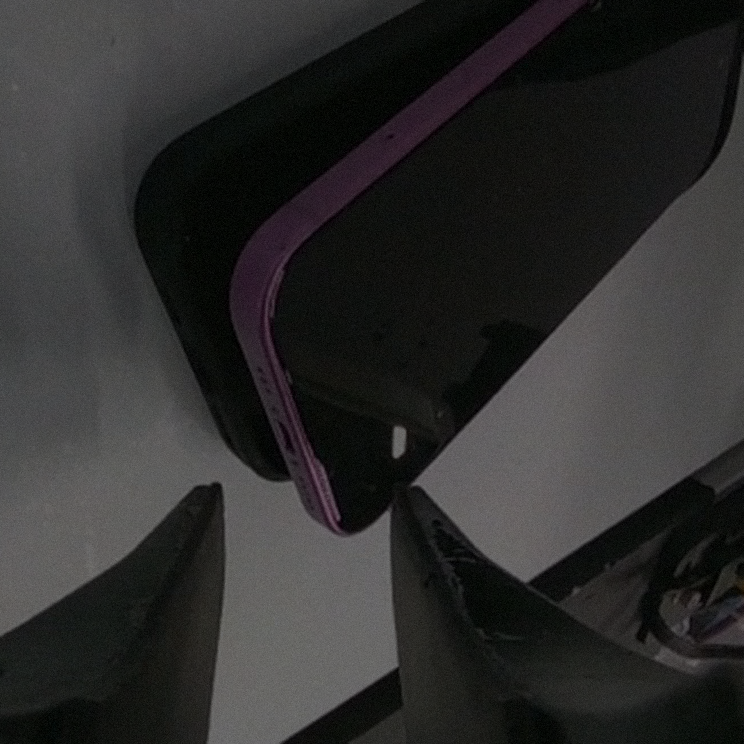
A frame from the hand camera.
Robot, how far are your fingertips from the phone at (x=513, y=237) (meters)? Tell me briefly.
roughly 0.066m
